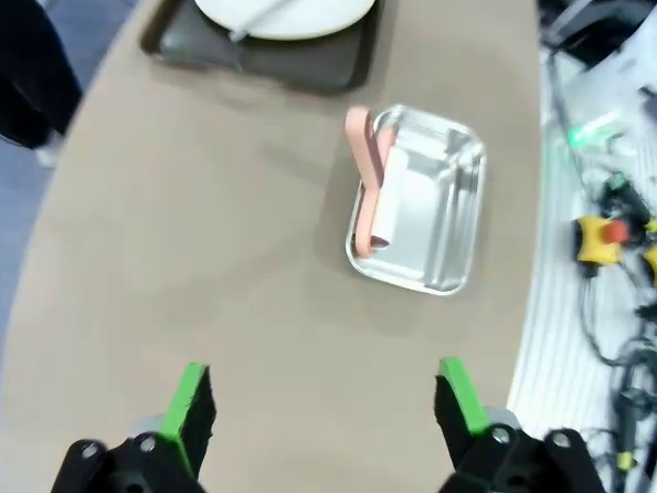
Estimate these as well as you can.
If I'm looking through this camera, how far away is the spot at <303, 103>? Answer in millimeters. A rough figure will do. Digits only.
455
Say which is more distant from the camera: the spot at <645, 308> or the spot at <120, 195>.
spot at <645, 308>
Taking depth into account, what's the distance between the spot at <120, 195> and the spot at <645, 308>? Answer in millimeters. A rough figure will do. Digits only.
859
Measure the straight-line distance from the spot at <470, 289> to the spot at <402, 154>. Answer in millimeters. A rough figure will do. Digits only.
172
